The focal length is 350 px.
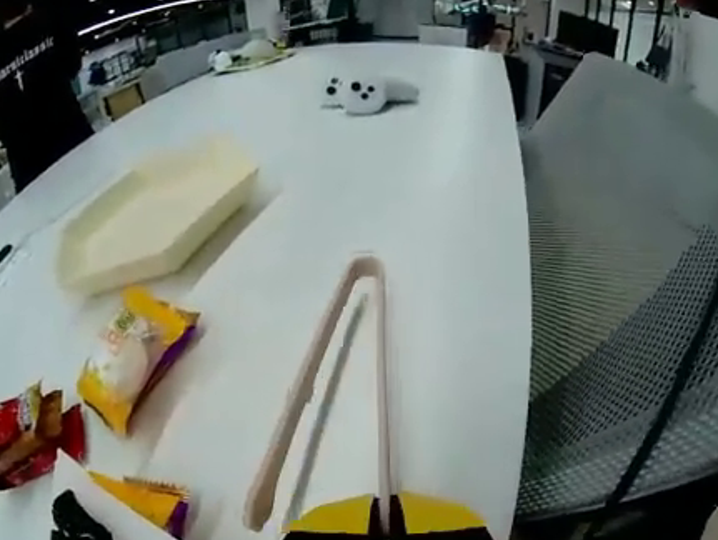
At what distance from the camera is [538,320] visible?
21.0 centimetres

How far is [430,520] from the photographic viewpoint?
75mm

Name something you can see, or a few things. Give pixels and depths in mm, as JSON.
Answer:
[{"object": "table", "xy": [437, 170], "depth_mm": 327}, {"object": "tray", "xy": [155, 214], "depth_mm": 308}]

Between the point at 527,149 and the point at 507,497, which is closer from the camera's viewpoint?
the point at 507,497

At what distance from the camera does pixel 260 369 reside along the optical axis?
0.174 metres

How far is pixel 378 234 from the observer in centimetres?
25.3

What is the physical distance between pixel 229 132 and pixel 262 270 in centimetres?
35.3

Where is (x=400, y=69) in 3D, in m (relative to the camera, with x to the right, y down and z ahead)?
(0.094, -0.509, 0.779)

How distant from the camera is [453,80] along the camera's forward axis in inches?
26.46

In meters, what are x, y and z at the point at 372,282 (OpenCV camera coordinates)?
(0.008, 0.008, 0.216)

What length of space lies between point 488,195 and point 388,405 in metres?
0.212

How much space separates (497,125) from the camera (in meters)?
0.437

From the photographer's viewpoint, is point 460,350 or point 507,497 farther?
point 460,350

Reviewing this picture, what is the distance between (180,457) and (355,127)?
1.346 ft

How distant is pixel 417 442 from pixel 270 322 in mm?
106

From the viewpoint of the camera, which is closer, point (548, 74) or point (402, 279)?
point (402, 279)

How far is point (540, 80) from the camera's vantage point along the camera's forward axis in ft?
7.292

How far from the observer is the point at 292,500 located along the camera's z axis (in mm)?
122
